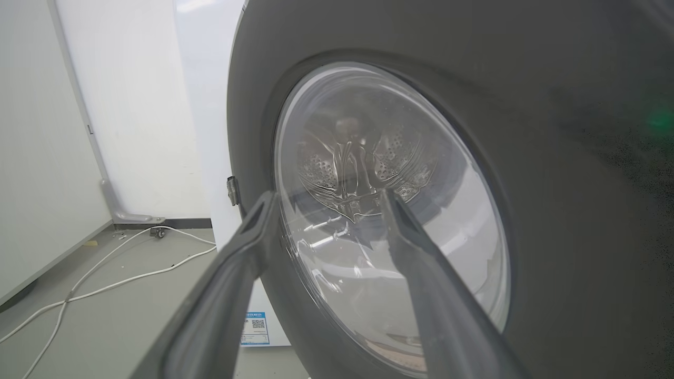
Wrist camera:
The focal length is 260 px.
Which is farther away in this picture, the point at (95, 247) or the point at (65, 336)? Answer in JSON. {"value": "point at (95, 247)"}
How far back from the point at (61, 78) is the point at (90, 191) along the optical axis in mm? Answer in JSON. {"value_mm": 135}
Say the depth of the point at (173, 281). (Unit: mm) Answer in JSON. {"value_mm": 859}
Find the distance between the point at (120, 38) and the camera. (Unit: mm) Answer in JSON. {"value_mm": 852}
